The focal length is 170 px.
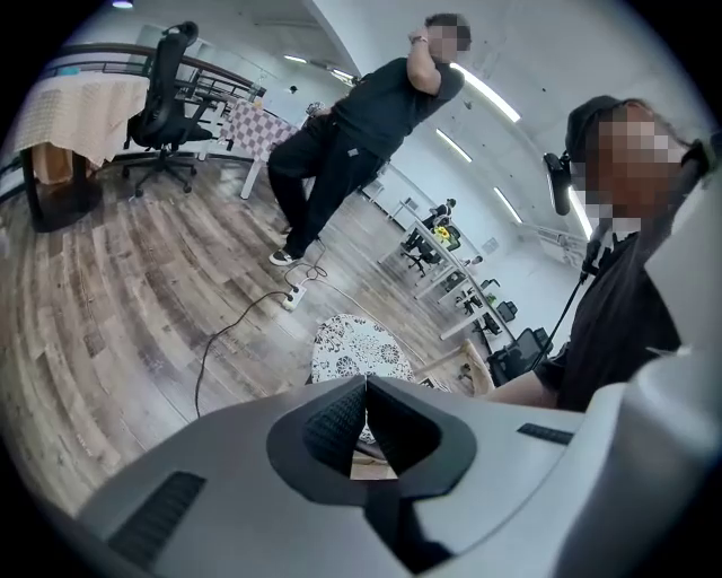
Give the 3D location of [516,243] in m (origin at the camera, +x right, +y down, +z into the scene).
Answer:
(4.563, -1.447, 4.017)

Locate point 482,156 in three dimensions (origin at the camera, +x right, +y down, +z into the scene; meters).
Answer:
(3.137, -3.580, 3.267)

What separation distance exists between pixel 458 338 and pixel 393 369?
2516 millimetres

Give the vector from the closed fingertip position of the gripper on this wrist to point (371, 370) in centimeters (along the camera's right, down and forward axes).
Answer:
(1.7, 18.9, 38.5)

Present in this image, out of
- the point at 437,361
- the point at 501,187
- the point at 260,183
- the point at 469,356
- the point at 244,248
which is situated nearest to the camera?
the point at 469,356

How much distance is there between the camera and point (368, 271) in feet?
6.307

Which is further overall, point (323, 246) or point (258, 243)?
point (323, 246)

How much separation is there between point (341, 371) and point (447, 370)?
1.687 metres

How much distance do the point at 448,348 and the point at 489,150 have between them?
486.7 cm

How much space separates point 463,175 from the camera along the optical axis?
383.9 cm

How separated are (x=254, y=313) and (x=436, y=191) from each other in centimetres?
528.7

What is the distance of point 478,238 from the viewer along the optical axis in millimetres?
4355

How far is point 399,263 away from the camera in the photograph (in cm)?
296.1

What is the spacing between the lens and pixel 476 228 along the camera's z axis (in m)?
4.266

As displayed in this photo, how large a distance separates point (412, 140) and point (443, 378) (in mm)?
5733

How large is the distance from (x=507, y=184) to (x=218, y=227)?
598.9 centimetres

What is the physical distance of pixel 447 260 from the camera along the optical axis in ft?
6.970

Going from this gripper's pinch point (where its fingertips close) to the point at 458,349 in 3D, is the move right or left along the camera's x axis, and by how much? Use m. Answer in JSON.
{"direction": "right", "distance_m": 0.321}

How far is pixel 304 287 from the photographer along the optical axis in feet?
3.520

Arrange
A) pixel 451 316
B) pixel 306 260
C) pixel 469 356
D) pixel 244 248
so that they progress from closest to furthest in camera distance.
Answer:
pixel 469 356 → pixel 244 248 → pixel 306 260 → pixel 451 316

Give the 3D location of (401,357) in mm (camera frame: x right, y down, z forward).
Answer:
(141, 248, 613)

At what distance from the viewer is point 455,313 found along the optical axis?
3.364m

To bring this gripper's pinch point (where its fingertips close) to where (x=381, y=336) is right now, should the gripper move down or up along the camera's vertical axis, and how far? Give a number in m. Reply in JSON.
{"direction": "down", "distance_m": 0.115}

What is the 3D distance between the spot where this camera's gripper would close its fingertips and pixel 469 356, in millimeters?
524

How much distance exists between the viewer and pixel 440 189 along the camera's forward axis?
4203mm

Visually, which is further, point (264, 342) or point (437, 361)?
point (264, 342)

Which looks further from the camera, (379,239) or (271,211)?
(379,239)
